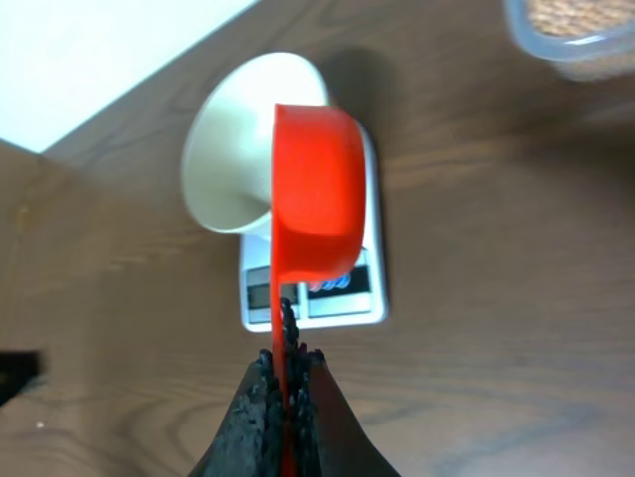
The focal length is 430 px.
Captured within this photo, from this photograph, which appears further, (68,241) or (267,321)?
(68,241)

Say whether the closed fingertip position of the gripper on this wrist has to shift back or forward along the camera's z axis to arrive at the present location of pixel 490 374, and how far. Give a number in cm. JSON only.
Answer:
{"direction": "forward", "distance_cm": 22.0}

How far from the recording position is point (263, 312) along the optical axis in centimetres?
42.2

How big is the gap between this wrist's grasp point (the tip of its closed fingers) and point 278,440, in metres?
0.023

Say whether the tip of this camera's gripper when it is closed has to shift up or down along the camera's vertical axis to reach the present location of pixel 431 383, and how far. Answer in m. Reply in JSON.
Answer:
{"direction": "down", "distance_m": 0.075}

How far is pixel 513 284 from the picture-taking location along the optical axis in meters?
0.321

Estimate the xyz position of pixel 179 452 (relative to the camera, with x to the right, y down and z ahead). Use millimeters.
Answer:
(-152, 234, 456)

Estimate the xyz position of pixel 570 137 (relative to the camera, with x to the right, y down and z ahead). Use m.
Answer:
(0.181, -0.073, 0.327)

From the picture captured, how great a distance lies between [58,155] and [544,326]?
0.949 m

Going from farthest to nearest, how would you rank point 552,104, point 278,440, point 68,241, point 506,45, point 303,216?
point 68,241, point 506,45, point 552,104, point 303,216, point 278,440

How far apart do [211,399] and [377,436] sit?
193mm

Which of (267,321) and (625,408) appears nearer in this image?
(625,408)

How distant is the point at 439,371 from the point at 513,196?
0.468 feet

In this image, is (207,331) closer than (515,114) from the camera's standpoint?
No

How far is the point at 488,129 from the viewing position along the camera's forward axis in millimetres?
362

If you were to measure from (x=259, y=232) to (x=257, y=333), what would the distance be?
0.126 m

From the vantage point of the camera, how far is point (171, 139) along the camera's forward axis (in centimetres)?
63.1

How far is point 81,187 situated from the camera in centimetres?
77.1

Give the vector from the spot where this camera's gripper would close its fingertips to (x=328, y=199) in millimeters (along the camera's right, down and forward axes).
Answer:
(12, -43, 3)

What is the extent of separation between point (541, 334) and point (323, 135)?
26.7 centimetres

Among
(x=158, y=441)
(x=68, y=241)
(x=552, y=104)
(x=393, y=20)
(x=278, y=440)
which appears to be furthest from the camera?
(x=68, y=241)

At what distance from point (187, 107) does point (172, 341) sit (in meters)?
0.344

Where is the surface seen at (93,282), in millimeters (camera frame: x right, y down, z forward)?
(-359, 71, 653)

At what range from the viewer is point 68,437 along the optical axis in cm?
58.1

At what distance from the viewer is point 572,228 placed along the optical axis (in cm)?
31.1

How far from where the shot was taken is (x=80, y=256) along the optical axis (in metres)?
0.702

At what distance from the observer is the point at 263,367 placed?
84 mm
